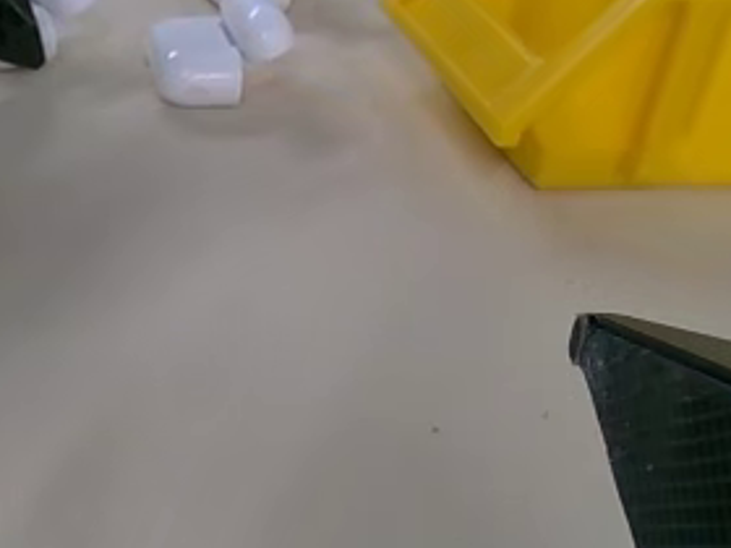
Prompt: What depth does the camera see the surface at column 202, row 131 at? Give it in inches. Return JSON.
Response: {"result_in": 15.0}

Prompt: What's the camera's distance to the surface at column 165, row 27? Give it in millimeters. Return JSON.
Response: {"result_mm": 408}

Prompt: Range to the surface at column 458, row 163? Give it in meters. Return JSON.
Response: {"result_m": 0.386}

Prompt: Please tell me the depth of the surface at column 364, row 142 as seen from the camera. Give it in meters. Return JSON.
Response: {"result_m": 0.391}

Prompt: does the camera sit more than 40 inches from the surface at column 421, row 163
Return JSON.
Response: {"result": false}

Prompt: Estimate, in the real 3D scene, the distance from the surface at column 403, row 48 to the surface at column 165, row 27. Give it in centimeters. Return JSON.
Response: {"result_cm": 11.5}

